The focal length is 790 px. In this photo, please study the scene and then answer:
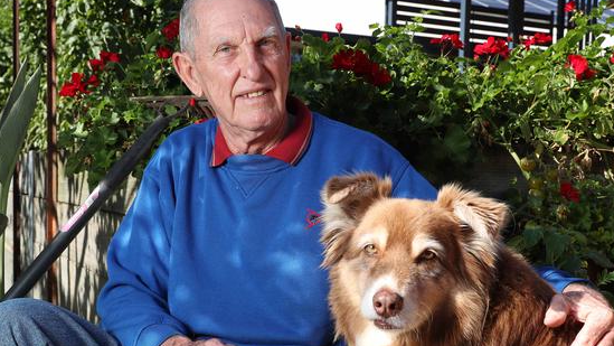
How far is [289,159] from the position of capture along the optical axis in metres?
2.18

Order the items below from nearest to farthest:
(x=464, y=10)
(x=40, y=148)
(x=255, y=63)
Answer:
1. (x=255, y=63)
2. (x=40, y=148)
3. (x=464, y=10)

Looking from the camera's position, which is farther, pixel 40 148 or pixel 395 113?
pixel 40 148

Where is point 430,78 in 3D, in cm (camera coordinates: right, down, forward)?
(53, -40, 340)

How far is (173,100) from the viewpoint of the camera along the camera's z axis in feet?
11.0

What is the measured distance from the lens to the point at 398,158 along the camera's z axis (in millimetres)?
2164

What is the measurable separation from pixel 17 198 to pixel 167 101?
6.59ft

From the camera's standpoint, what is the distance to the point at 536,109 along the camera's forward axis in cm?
331

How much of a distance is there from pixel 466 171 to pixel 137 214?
141cm

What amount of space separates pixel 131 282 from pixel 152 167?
34cm

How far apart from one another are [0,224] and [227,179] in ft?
4.27

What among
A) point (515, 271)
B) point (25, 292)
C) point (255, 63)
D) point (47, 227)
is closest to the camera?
point (515, 271)

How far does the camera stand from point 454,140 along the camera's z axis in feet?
10.1

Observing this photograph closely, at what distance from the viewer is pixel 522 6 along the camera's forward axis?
1086 cm

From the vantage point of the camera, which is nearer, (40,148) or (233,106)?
(233,106)

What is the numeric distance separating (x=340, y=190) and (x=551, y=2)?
50.6ft

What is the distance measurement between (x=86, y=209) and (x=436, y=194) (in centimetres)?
165

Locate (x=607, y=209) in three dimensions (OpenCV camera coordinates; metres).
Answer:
(1.16, 0.14, 3.07)

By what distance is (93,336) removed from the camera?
80.8 inches

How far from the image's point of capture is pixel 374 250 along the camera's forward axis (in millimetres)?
1809

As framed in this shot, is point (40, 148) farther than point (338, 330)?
Yes

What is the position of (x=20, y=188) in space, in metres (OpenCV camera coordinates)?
(-2.28, 0.12, 6.26)

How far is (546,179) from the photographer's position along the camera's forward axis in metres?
3.12
